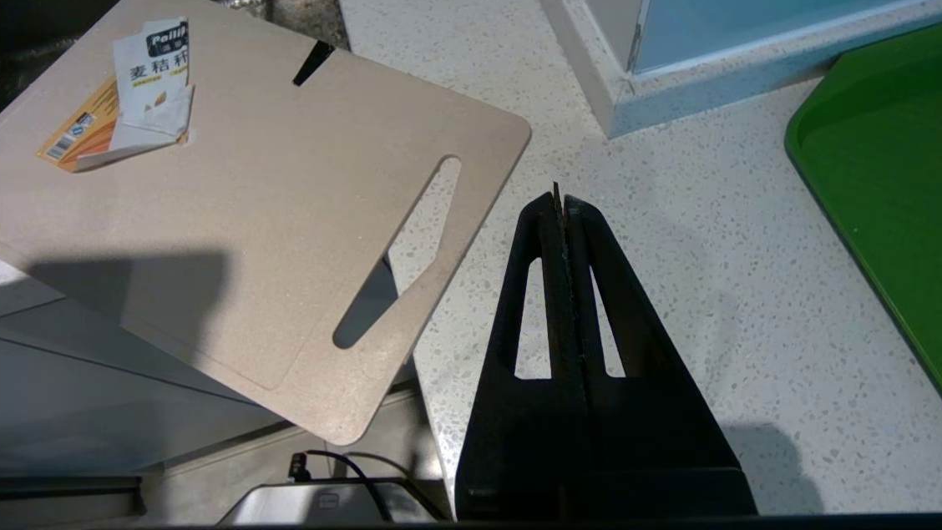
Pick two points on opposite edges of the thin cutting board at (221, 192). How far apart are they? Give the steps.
Actual size: about 24.9 cm
Edges: (141, 336), (308, 38)
Apparent size = sqrt((308 - 141)^2 + (336 - 38)^2) = 342 px
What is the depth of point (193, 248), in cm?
35.4
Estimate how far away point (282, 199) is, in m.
0.367
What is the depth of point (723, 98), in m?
0.381
